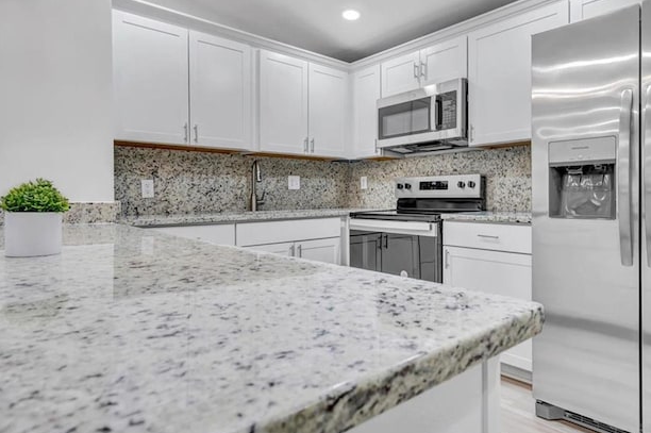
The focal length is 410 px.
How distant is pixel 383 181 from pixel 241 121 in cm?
147

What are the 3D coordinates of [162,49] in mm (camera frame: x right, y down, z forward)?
(-1052, -1075, 2653)

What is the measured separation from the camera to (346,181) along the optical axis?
423 cm

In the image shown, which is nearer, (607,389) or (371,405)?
(371,405)

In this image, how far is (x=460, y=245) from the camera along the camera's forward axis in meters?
2.59

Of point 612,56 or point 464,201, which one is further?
point 464,201

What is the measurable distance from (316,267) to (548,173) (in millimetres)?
1614

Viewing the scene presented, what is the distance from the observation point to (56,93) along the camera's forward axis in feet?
6.00

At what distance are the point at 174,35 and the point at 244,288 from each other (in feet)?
8.61

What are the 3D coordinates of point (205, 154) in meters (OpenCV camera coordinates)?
(-0.93, -0.48, 3.21)

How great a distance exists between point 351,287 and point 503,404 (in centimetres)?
197

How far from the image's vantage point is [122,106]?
251cm

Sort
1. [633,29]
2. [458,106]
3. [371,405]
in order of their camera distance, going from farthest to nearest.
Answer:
[458,106]
[633,29]
[371,405]

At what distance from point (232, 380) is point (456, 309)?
288mm

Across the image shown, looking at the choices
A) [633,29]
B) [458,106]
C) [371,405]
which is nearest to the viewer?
[371,405]

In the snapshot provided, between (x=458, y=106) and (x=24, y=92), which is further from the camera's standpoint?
(x=458, y=106)

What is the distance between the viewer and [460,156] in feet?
10.7

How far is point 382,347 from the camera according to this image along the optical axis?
1.18ft

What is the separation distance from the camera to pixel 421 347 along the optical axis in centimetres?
36

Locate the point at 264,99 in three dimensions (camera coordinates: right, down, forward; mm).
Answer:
(-464, -887, 3128)

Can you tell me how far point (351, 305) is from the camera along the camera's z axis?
1.61 feet

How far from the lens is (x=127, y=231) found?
1465 millimetres

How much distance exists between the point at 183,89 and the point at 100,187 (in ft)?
3.47
